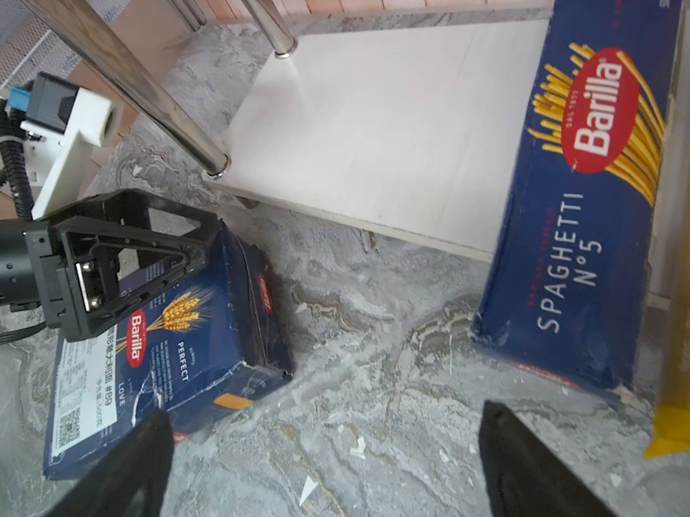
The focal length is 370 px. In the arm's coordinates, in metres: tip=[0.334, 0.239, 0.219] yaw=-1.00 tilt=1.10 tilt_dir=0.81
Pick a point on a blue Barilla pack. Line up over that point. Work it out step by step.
Blue Barilla pack: at (582, 179)
Where the gripper would land: (450, 462)
Gap right in the picture ≈ 0.105 m
Gap up in the picture ≈ 0.115 m
Picture right, in the arm's axes = (cos(yaw), sin(yaw)) = (cos(-1.00), sin(-1.00)) = (0.540, -0.841)
Picture up, in the arm's axes = (-sin(yaw), cos(yaw)) = (0.841, 0.540)
Move = gap right · picture right + gap up · picture up = 0.105 · (0.540, -0.841) + 0.115 · (0.841, 0.540) = (0.153, -0.026) m
New position = tip + move = (0.334, 0.239) + (0.153, -0.026) = (0.487, 0.213) m
Length of the move = √(0.153² + (-0.026)²) = 0.155 m
Lined up already (within 0.02 m)? 0.155 ≥ 0.02, so no
